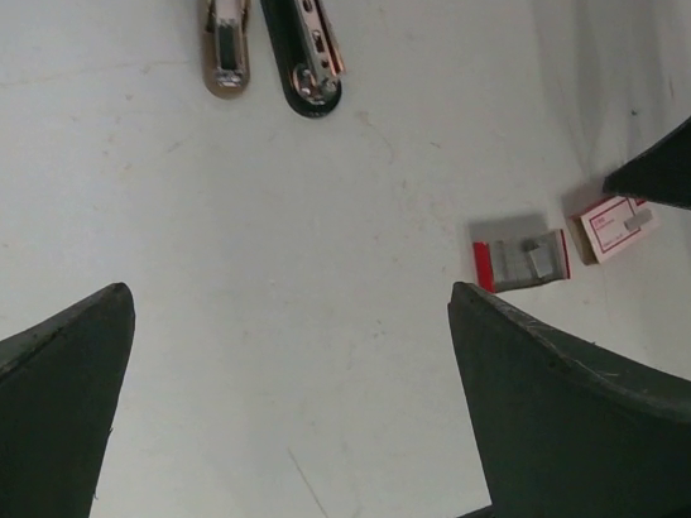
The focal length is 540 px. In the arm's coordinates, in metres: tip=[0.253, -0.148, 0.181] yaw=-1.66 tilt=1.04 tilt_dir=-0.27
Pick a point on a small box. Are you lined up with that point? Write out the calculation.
Small box: at (618, 221)
Where the gripper would land if it went straight down: (203, 297)
Offset right in the picture: about 0.304 m
Offset up in the picture: about 0.056 m
Picture right, in the arm's axes = (cos(yaw), sin(yaw)) = (cos(-1.66), sin(-1.66)) = (-0.089, -0.996)
Picture up, in the arm's axes = (-sin(yaw), cos(yaw)) = (0.996, -0.089)
Move = offset right * picture right + offset up * picture up = 0.304 * (-0.089, -0.996) + 0.056 * (0.996, -0.089) = (0.029, -0.308) m
Goal = tip + move = (0.253, -0.148) + (0.029, -0.308) = (0.282, -0.456) m
Length of the move = sqrt(0.029^2 + (-0.308)^2) = 0.309 m
Lined up (within 0.02 m)? 0.309 >= 0.02, so no
